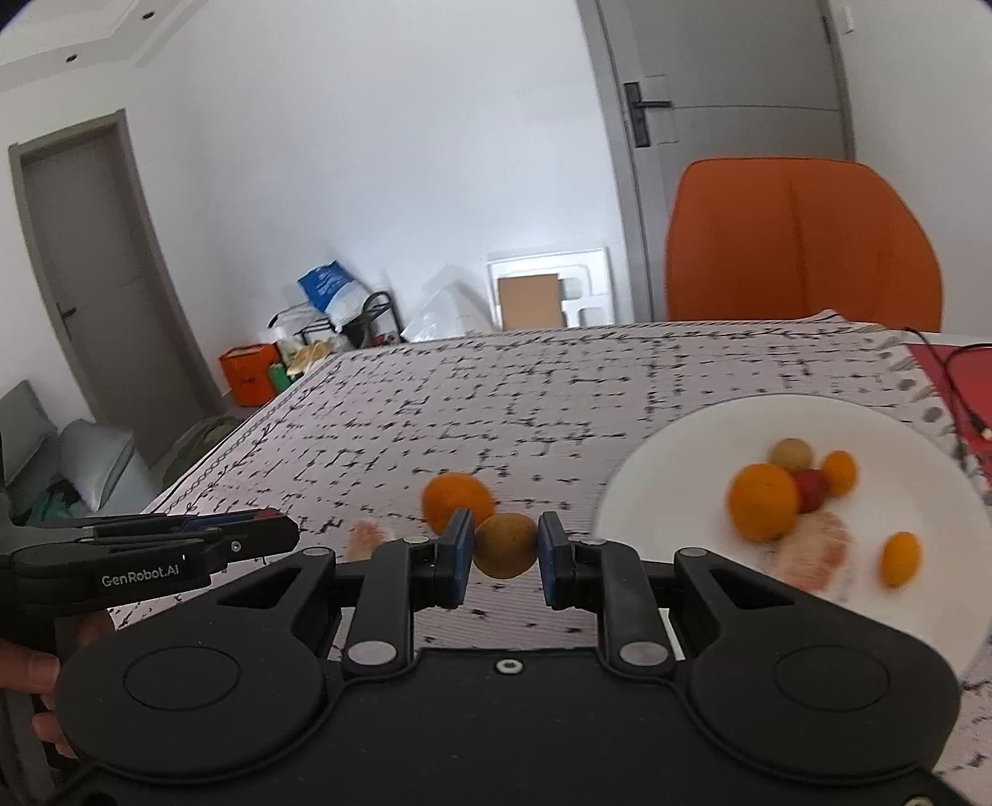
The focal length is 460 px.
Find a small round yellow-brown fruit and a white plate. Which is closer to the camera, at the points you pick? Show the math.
Small round yellow-brown fruit: at (506, 545), depth ≈ 12.5 cm
White plate: at (669, 470), depth ≈ 23.9 cm
Depths: 12.5 < 23.9
Answer: small round yellow-brown fruit
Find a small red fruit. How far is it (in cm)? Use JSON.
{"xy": [811, 490], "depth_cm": 19.9}
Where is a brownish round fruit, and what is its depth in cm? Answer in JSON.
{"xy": [791, 454], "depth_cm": 22.1}
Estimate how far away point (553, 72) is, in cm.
128.5
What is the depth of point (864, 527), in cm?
18.6
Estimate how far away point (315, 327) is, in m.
1.988
